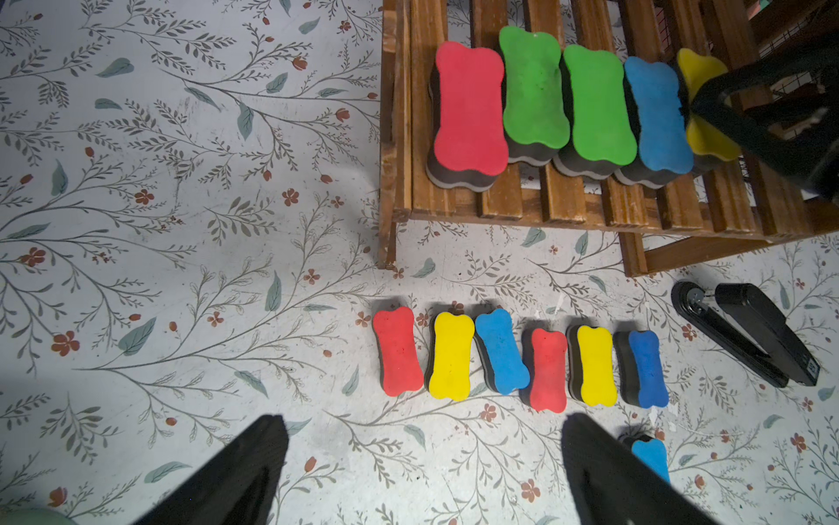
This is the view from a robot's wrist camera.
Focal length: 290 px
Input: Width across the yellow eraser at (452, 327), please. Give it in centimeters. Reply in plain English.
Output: Measured across, the yellow eraser at (452, 327) comes to 3.3 centimeters.
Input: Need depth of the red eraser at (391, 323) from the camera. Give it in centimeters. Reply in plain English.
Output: The scene depth at the red eraser at (391, 323) is 26.4 centimeters.
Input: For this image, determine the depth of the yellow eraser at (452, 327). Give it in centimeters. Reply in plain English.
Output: The camera is separated from the yellow eraser at (452, 327) by 27.4 centimeters.
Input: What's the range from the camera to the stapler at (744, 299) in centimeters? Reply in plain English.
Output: Judging by eye, the stapler at (744, 299) is 28.7 centimeters from the camera.
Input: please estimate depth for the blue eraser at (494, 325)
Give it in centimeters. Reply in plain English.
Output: The camera is separated from the blue eraser at (494, 325) by 28.1 centimeters.
